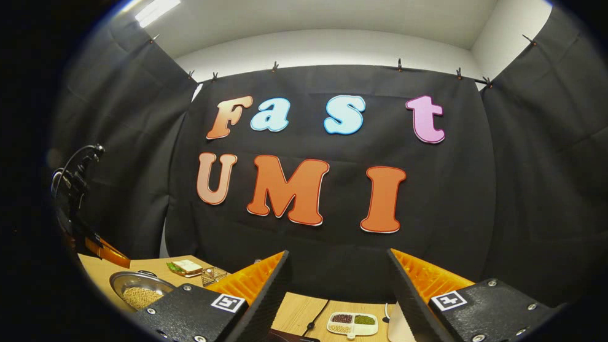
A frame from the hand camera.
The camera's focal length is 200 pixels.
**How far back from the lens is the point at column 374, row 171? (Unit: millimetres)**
666

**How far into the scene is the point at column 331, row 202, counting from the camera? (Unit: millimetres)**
696

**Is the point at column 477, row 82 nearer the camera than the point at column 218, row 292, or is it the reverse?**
point at column 218, row 292

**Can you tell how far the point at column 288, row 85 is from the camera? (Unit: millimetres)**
867

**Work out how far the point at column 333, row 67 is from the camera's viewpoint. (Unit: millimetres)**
813

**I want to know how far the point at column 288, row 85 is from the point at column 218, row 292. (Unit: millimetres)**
948

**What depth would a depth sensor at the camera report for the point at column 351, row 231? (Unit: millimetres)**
661

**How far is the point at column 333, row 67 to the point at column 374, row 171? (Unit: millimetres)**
575

